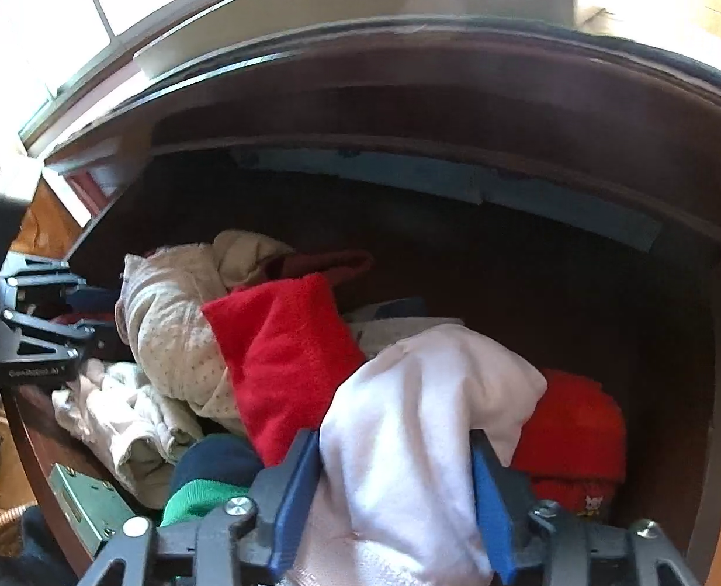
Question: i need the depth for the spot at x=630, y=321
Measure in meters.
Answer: 0.175

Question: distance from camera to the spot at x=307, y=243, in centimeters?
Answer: 27.4

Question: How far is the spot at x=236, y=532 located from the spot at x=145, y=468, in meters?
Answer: 0.155

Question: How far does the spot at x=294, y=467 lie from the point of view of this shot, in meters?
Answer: 0.095

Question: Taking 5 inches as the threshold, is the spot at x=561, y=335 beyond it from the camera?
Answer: yes

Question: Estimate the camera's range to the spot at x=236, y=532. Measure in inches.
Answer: 2.7

